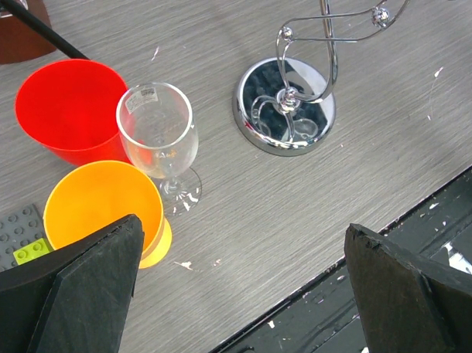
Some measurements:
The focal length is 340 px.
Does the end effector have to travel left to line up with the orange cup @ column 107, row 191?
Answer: Yes
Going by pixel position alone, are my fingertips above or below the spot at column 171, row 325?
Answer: Above
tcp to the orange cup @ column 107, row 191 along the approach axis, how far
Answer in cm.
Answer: 9.9
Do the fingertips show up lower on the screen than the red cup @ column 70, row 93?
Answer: Yes
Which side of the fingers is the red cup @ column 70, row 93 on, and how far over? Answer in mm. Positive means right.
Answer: -158
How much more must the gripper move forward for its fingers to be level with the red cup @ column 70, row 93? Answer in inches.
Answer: 6.8
